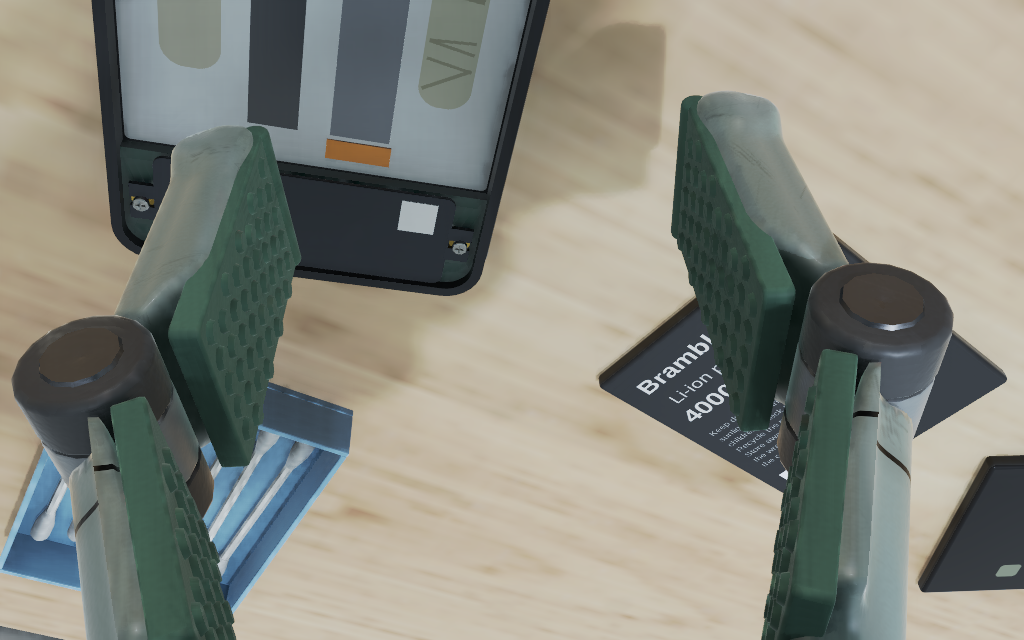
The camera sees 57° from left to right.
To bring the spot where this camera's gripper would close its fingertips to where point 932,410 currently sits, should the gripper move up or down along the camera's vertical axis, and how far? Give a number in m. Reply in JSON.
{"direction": "down", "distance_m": 0.036}

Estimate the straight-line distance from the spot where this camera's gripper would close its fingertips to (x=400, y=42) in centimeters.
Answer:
4.7

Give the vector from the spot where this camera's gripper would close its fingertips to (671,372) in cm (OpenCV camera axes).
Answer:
(4.2, 2.6, 8.5)

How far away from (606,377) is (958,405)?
8.9 centimetres

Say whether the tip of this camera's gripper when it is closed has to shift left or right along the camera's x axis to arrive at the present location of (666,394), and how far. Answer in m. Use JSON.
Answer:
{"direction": "right", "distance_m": 0.041}

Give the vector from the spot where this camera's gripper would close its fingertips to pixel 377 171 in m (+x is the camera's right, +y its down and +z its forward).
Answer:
(-0.022, -0.015, 0.046)

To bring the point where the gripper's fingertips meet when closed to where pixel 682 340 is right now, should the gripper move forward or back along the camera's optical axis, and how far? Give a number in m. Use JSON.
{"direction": "forward", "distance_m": 0.079}

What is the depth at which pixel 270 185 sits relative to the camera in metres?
0.13

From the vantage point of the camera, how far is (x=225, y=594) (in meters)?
0.27

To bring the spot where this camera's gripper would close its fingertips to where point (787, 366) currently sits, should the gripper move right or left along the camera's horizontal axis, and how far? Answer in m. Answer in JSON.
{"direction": "right", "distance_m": 0.039}

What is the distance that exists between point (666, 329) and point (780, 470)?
0.205ft

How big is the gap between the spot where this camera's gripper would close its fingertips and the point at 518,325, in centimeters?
8.1

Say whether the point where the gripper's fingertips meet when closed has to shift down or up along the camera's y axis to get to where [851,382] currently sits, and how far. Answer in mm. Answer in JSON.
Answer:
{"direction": "down", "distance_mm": 20}

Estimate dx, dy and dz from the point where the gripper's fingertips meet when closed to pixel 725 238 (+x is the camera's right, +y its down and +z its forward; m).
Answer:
(0.031, 0.004, -0.017)

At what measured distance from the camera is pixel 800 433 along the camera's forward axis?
3.71 inches

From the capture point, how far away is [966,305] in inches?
8.54

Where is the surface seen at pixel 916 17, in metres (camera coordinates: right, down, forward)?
(0.072, -0.054, 0.168)

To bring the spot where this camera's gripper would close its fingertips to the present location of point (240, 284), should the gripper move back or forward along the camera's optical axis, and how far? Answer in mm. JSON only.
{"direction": "back", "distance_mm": 18}

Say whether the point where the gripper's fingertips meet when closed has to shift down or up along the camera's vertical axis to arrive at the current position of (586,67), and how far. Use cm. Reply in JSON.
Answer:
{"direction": "up", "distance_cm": 3.2}

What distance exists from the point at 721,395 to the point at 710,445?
0.061 feet
